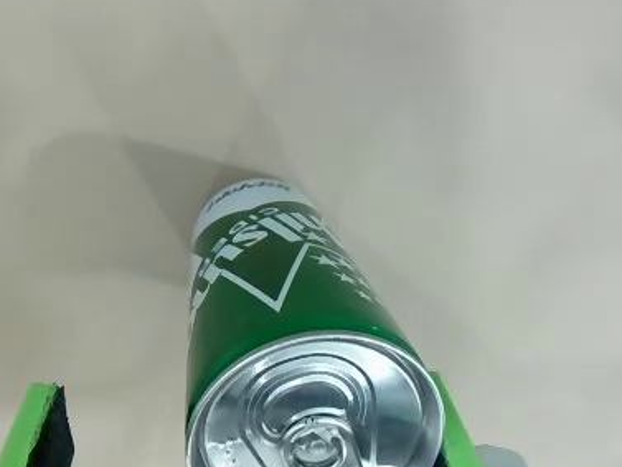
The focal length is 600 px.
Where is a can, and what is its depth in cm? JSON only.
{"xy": [281, 316], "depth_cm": 11.2}
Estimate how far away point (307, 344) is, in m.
0.11
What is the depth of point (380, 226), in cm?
24.0
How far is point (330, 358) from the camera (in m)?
0.11
